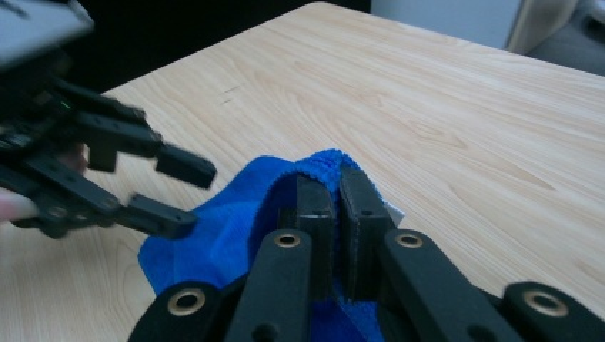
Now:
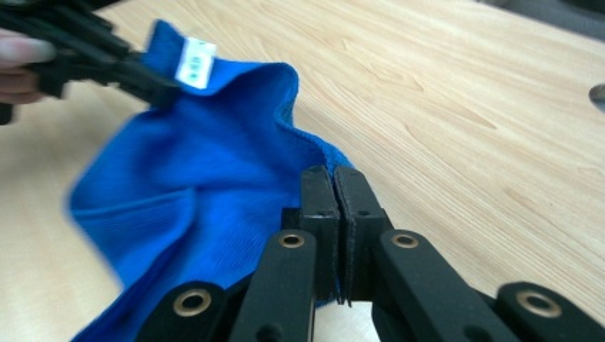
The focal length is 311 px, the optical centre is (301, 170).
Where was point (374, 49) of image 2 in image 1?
[411, 104]
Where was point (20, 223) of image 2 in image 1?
[59, 286]
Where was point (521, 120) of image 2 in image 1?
[584, 180]
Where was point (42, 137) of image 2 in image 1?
hidden
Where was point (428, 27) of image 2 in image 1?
[466, 81]
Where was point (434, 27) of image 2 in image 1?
[472, 81]
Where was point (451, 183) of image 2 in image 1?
[510, 253]
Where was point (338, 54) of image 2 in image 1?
[374, 111]
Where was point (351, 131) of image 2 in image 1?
[393, 193]
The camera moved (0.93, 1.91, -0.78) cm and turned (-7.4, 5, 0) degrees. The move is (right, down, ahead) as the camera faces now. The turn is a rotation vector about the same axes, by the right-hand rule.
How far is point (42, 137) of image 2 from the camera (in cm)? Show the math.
In image 1: hidden, so can't triangulate
Depth by eye ≈ 29.0 cm
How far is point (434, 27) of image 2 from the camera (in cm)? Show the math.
In image 1: (472, 81)
Lens distortion: small
With the camera's turn undone = (472, 81) rotated by (7.4, -5, 0) degrees = (445, 41)
Parallax in y = 41 - 27 = 14 px
Pixels from centre = 41 - 170 = -129 px
Depth = (focal length × move down - pixels from centre × move ahead) / parallax = (311 × 1.91 - (-129) × (-0.78)) / 14 = (594.01 - 100.62) / 14 = 493.39 / 14 = 35.2 cm
